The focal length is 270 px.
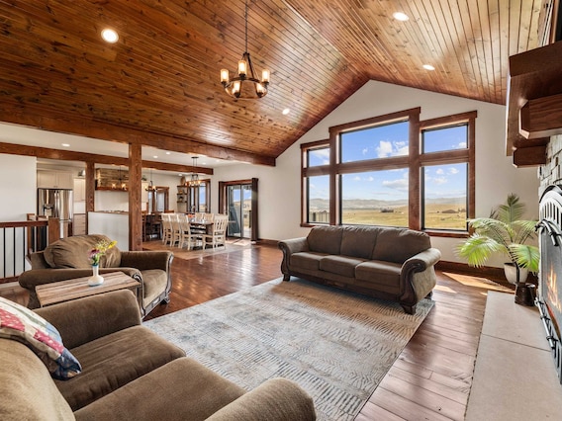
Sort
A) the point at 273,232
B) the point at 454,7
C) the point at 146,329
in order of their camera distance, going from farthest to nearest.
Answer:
the point at 273,232 > the point at 454,7 > the point at 146,329

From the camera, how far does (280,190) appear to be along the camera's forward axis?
8.20 m

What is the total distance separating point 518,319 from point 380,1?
3571mm

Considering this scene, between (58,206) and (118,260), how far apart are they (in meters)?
7.21

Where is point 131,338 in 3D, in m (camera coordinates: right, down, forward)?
(-0.86, 0.74, 1.59)

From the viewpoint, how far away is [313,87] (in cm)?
563

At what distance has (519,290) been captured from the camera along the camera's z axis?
9.97ft

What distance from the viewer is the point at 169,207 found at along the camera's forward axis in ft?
40.0

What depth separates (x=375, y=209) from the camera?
20.7ft

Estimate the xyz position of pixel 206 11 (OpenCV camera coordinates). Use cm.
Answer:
(-97, -262, 358)

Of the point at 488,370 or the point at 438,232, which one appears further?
the point at 438,232

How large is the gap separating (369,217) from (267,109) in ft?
11.3

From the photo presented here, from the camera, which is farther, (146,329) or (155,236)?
(155,236)

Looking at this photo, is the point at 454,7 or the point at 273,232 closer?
the point at 454,7

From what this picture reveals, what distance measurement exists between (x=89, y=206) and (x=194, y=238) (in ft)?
9.73

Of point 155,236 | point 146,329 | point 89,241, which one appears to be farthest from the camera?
point 155,236

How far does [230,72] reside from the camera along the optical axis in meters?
4.60

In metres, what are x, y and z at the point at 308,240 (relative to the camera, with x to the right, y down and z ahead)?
(0.49, 0.53, 4.68)

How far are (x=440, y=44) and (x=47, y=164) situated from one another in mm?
10920

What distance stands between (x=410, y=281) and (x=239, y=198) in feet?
25.3

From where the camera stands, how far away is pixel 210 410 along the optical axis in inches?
40.1

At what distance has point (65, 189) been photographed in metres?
8.86

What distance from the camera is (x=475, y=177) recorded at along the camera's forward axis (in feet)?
15.4
